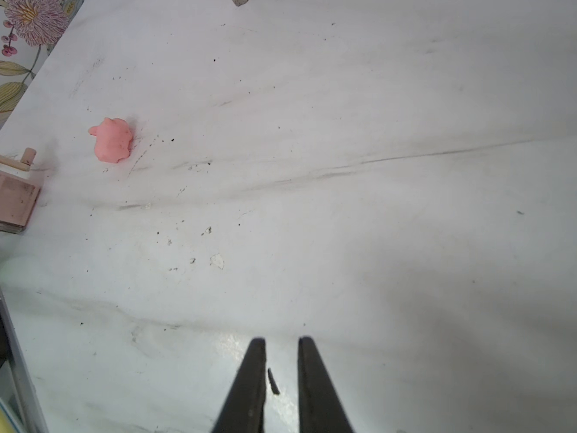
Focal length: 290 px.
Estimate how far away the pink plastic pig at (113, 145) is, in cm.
26.9
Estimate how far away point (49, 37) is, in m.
0.54
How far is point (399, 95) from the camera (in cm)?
18.5
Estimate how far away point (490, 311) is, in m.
0.13
